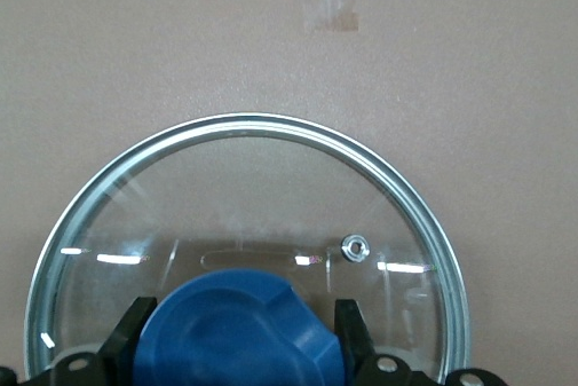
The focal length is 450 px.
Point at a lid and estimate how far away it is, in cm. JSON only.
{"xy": [274, 194], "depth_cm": 18.2}
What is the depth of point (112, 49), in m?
0.19
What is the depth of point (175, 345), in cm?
12.3
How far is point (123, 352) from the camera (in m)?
0.12
